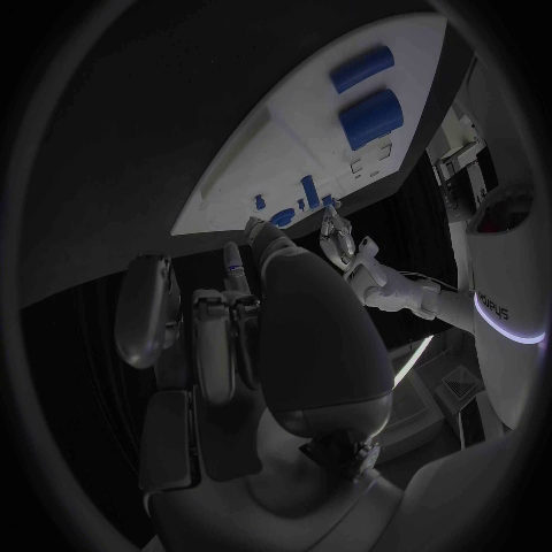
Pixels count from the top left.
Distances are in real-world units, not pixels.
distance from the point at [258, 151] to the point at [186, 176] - 8 cm.
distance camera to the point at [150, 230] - 20 cm.
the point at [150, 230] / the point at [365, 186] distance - 52 cm.
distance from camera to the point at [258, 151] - 13 cm.
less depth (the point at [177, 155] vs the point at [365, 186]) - The point at [177, 155].
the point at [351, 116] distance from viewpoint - 11 cm.
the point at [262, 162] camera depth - 14 cm.
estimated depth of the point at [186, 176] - 14 cm.
